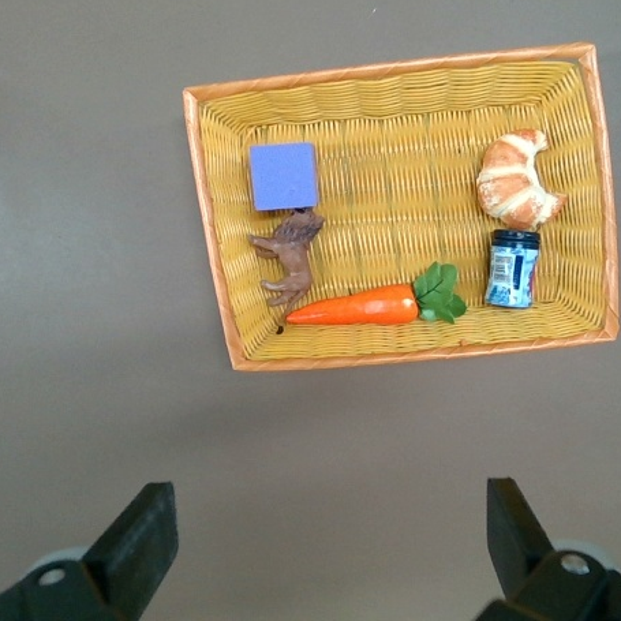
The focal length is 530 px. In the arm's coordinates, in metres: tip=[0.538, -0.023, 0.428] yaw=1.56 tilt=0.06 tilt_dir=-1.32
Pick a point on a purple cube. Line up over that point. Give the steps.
Purple cube: at (281, 167)
Going straight down, the gripper lands at: (378, 302)
Offset right in the image ≈ -0.088 m
Offset up in the image ≈ 0.136 m
Image right, in the arm's axes = (cos(yaw), sin(yaw)) = (cos(1.56), sin(1.56)) = (0.011, 1.000)
Image up, in the arm's axes = (-sin(yaw), cos(yaw)) = (-1.000, 0.011)
Move = offset right × image right + offset up × image up = -0.088 × (0.011, 1.000) + 0.136 × (-1.000, 0.011) = (-0.137, -0.087) m
Goal = tip + move = (0.538, -0.023) + (-0.137, -0.087) = (0.401, -0.110) m
Distance to move = √((-0.137)² + (-0.087)²) = 0.162 m
Lined up to begin with (within 0.02 m)? 0.162 ≥ 0.02, so no
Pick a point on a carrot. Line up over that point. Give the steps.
Carrot: at (430, 299)
Going straight down, the gripper lands at: (378, 302)
Offset right in the image ≈ 0.054 m
Offset up in the image ≈ 0.003 m
Image right, in the arm's axes = (cos(yaw), sin(yaw)) = (cos(1.56), sin(1.56)) = (0.011, 1.000)
Image up, in the arm's axes = (-sin(yaw), cos(yaw)) = (-1.000, 0.011)
Move = offset right × image right + offset up × image up = 0.054 × (0.011, 1.000) + 0.003 × (-1.000, 0.011) = (-0.002, 0.054) m
Goal = tip + move = (0.538, -0.023) + (-0.002, 0.054) = (0.536, 0.031) m
Distance to move = √((-0.002)² + 0.054²) = 0.054 m
Lined up to begin with (within 0.02 m)? 0.054 ≥ 0.02, so no
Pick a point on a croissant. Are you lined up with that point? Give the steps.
Croissant: at (512, 197)
Going straight down, the gripper lands at: (378, 302)
Offset right in the image ≈ 0.134 m
Offset up in the image ≈ 0.105 m
Image right, in the arm's axes = (cos(yaw), sin(yaw)) = (cos(1.56), sin(1.56)) = (0.011, 1.000)
Image up, in the arm's axes = (-sin(yaw), cos(yaw)) = (-1.000, 0.011)
Move = offset right × image right + offset up × image up = 0.134 × (0.011, 1.000) + 0.105 × (-1.000, 0.011) = (-0.104, 0.135) m
Goal = tip + move = (0.538, -0.023) + (-0.104, 0.135) = (0.434, 0.112) m
Distance to move = √((-0.104)² + 0.135²) = 0.170 m
Lined up (within 0.02 m)? 0.170 ≥ 0.02, so no
